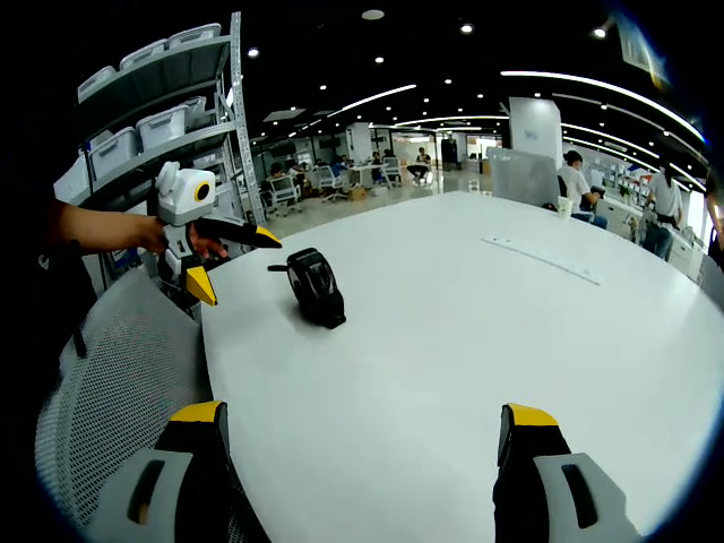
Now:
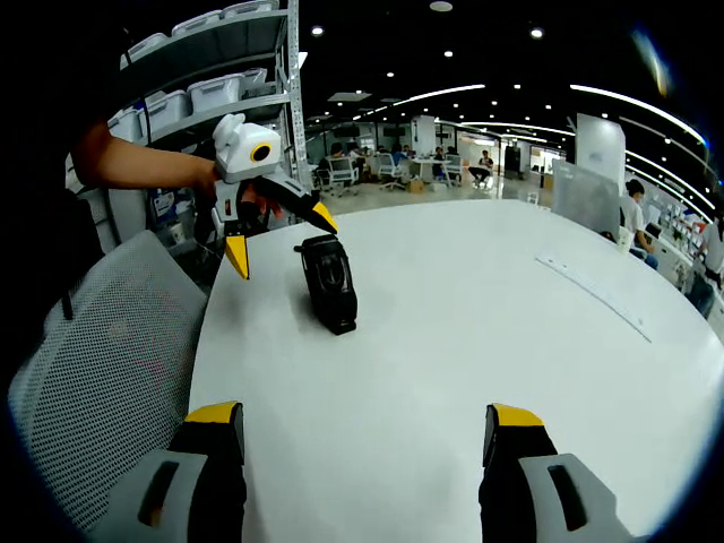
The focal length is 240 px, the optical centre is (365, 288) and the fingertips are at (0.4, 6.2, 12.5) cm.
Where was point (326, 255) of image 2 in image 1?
[313, 264]
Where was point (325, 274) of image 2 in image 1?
[316, 280]
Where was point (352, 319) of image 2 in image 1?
[342, 313]
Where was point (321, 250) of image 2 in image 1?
[307, 261]
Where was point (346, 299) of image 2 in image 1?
[334, 298]
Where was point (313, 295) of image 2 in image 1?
[302, 302]
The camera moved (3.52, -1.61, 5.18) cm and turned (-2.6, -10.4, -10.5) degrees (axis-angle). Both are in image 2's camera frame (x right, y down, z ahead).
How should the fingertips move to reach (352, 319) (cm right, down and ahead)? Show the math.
Same point in image 1: (342, 313)
Lens distortion: small
Corrected for the turn = (342, 313) rotated by (2.6, 10.4, 10.5) degrees = (382, 301)
Parallax in x = 382 - 352 = 30 px
Pixels from centre = 382 - 365 = 17 px
Depth = (focal length * move right - pixels from centre * move ahead) / parallax = (240 * 3.52 - 17 * 5.18) / 30 = (844.8 - 88.06) / 30 = 756.74 / 30 = 25.2 cm
Right of the camera = (x - centre x) * depth / focal length = (352 - 365) * 25.2 / 240 = -1.4 cm
Down from the camera = (y - centre y) * depth / focal length = (319 - 288) * 25.2 / 240 = 3.3 cm
From the fingertips = (right, down, depth) - fingertips = (-1.4, 3.3, 25.2) - (0.4, 6.2, 12.5) = (-1.8, -2.9, 12.7) cm
Between the fingers? no
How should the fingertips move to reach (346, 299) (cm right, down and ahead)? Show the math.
Same point in image 1: (334, 298)
Lens distortion: small
Corrected for the turn = (334, 298) rotated by (2.6, 10.4, 10.5) degrees = (377, 285)
Parallax in x = 377 - 346 = 31 px
Pixels from centre = 377 - 365 = 12 px
Depth = (focal length * move right - pixels from centre * move ahead) / parallax = (240 * 3.52 - 12 * 5.18) / 31 = (844.8 - 62.16) / 31 = 782.64 / 31 = 25.2 cm
Right of the camera = (x - centre x) * depth / focal length = (346 - 365) * 25.2 / 240 = -2.0 cm
Down from the camera = (y - centre y) * depth / focal length = (299 - 288) * 25.2 / 240 = 1.2 cm
From the fingertips = (right, down, depth) - fingertips = (-2.0, 1.2, 25.2) - (0.4, 6.2, 12.5) = (-2.4, -5.0, 12.7) cm
Between the fingers? no
